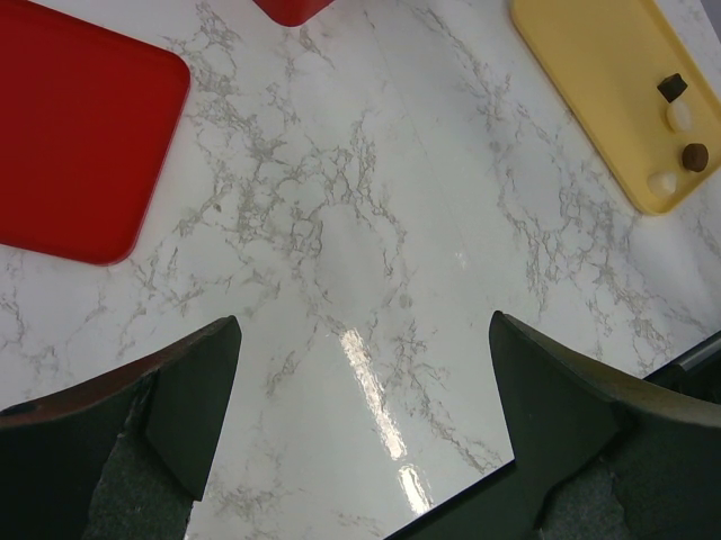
To bring the tool in line with the flat red lid @ column 68, row 135, nudge it left.
The forward distance from the fingertips along the gripper's pointing direction to the flat red lid @ column 68, row 135 is two hundred ten millimetres.
